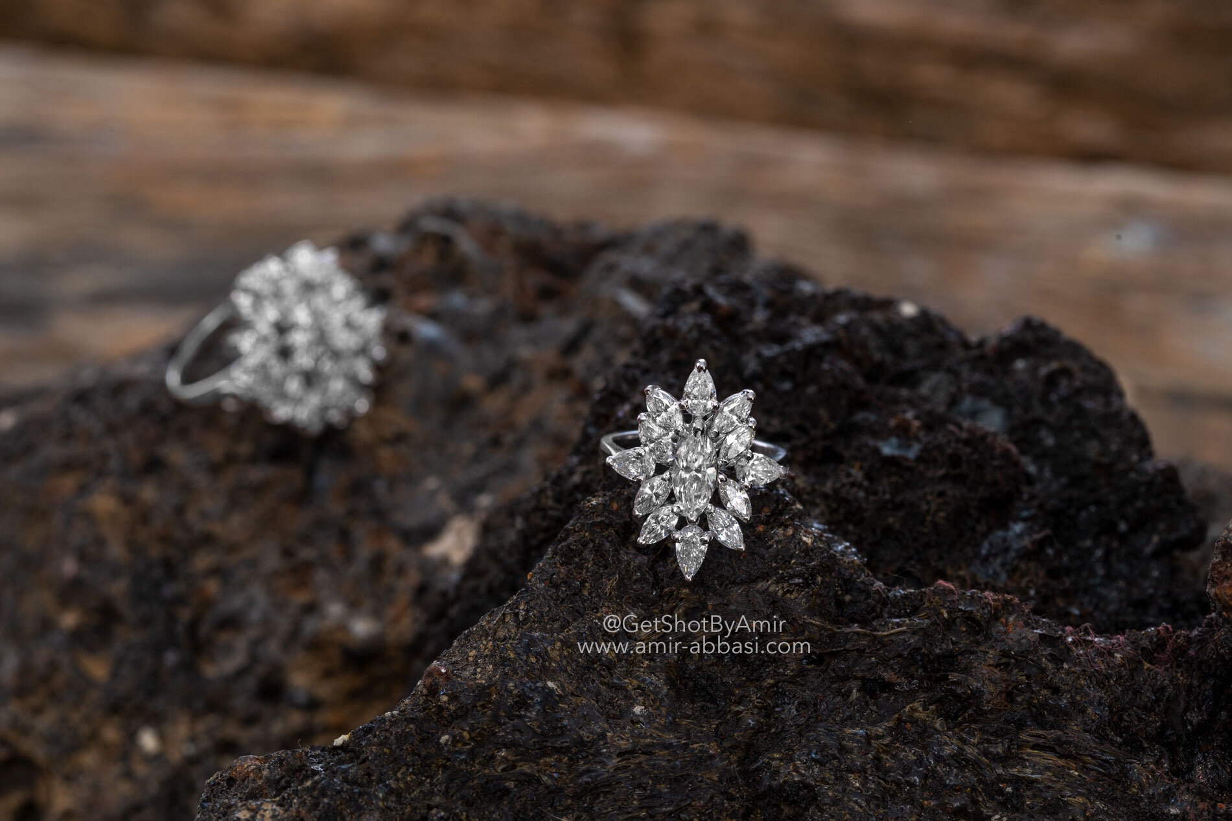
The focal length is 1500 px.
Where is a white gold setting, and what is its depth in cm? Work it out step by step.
Position in the image: (694, 467)
Opposite edges: (689, 578), (698, 359)
Apparent size = √((698 - 689)² + (578 - 359)²) = 219 px
True size ≈ 2.1 cm
Distance from the camera = focal length · true size / apparent size = 1500 · 2.1 / 219 = 14.4 cm
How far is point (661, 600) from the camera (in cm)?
13.8
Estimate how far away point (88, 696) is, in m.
0.203
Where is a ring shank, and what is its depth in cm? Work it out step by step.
Position in the image: (619, 448)
Opposite edges: (599, 440), (786, 450)
Apparent size = √((786 - 599)² + (450 - 440)²) = 187 px
True size ≈ 1.8 cm
Distance from the camera = focal length · true size / apparent size = 1500 · 1.8 / 187 = 14.4 cm
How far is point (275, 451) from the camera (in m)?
0.218
